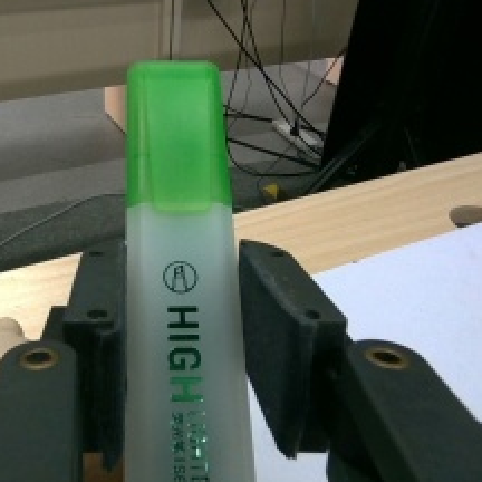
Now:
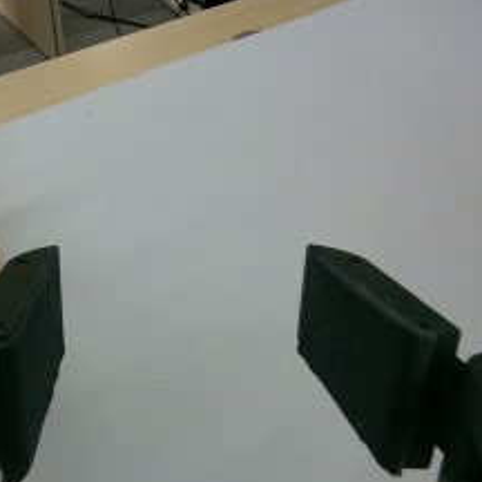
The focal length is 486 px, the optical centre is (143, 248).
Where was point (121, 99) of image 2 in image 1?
[346, 295]
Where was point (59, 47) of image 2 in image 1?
hidden
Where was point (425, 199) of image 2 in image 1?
out of view
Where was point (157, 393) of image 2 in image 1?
out of view
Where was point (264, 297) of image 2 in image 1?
out of view
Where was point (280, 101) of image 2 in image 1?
out of view
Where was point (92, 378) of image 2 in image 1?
out of view
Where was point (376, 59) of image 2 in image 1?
out of view
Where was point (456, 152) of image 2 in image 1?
out of view
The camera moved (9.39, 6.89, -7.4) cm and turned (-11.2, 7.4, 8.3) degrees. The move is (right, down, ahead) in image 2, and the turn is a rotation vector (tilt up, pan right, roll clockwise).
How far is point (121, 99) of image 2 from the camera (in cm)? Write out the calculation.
Match in image 1: (346, 295)
Lens distortion: small
With the camera's turn undone = (346, 295) rotated by (11.2, -7.4, -8.3) degrees = (274, 176)
Shift in x = 274 - 121 = 153 px
Pixels from centre = 274 - 143 = 131 px
Depth = (focal length * move right - pixels from centre * move ahead) / shift = (486 * 9.39 - 131 * (-7.4)) / 153 = (4563.54 - (-969.4)) / 153 = 5532.94 / 153 = 36.2 cm
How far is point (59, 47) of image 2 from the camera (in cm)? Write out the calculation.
Match in image 1: hidden, so can't triangulate
Estimated depth: about 167.6 cm
